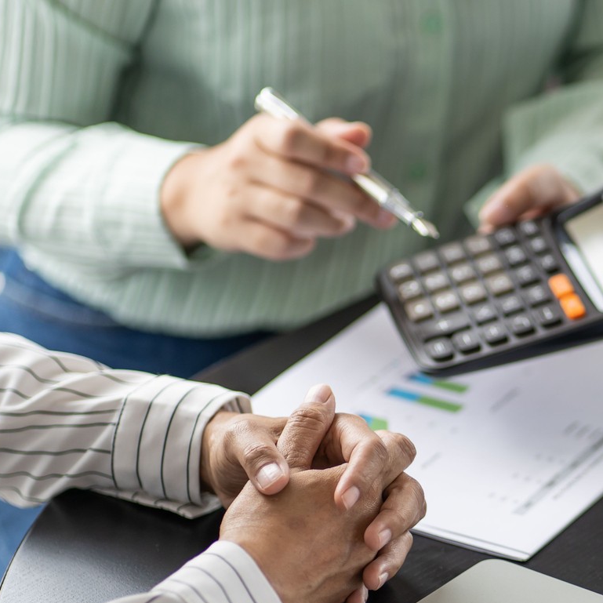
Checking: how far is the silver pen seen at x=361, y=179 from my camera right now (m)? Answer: 1.28 m
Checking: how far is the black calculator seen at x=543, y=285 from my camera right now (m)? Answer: 1.26 m
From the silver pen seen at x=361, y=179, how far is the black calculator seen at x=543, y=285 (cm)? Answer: 13 cm
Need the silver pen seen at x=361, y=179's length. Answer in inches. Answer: 5 in
